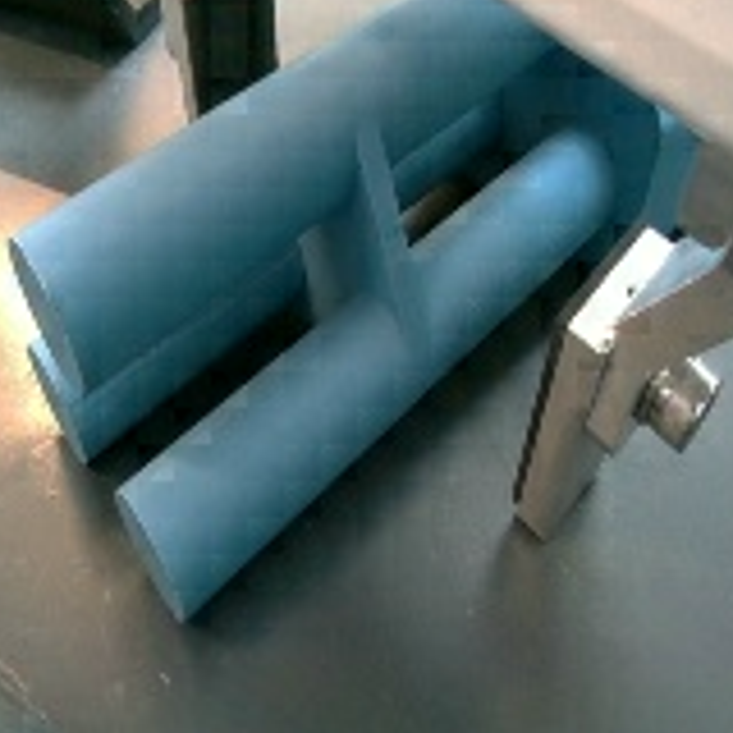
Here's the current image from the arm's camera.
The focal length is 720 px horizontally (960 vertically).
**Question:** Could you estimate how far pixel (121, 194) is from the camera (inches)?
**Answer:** 3.9 in.

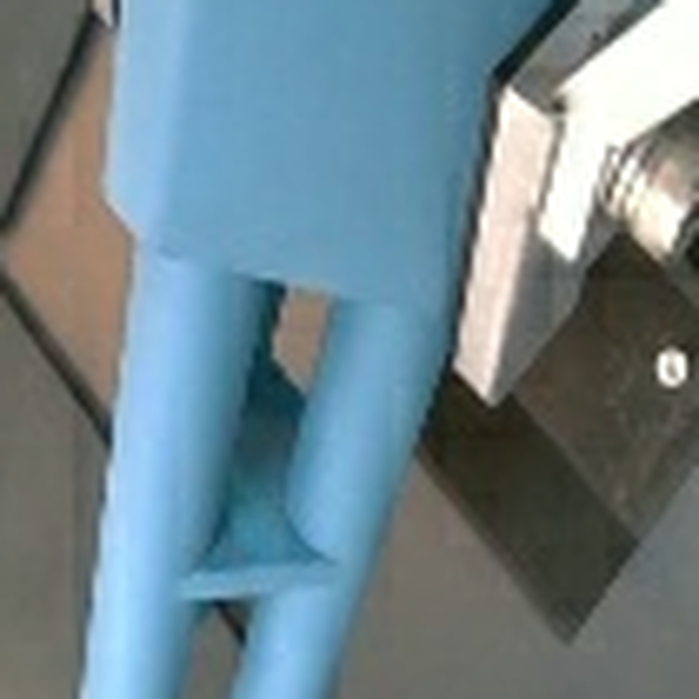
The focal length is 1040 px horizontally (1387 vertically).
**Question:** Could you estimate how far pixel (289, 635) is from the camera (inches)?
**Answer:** 7.6 in.

